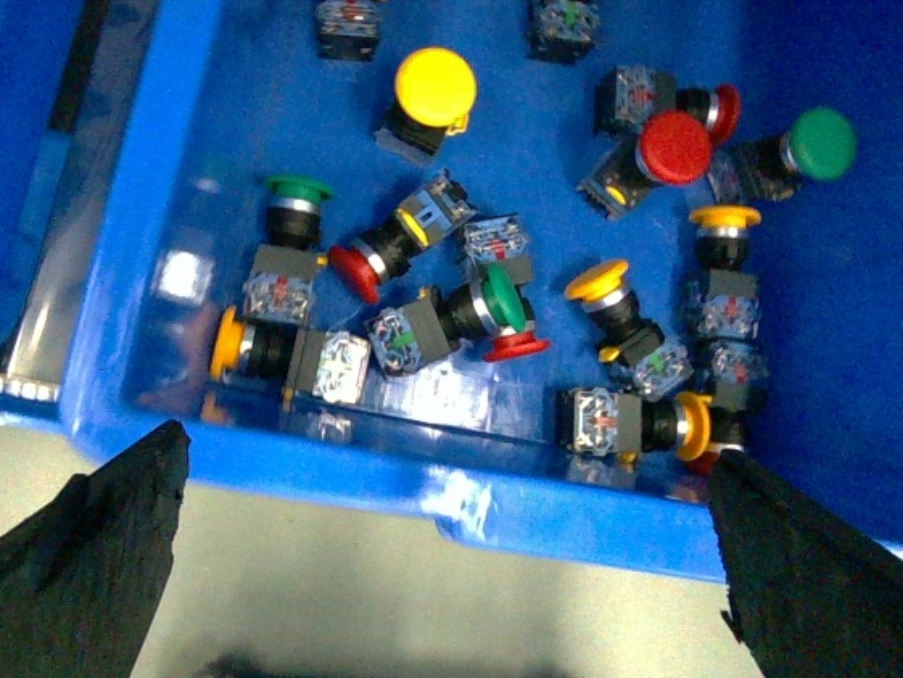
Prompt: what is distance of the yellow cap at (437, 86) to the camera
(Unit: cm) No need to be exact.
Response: It's 31 centimeters away.

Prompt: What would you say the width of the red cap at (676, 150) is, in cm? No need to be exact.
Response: I'd estimate 4 centimeters.

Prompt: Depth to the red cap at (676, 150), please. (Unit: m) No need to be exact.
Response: Around 0.32 meters.

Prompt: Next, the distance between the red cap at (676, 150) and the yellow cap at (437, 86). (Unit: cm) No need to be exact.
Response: 12 centimeters

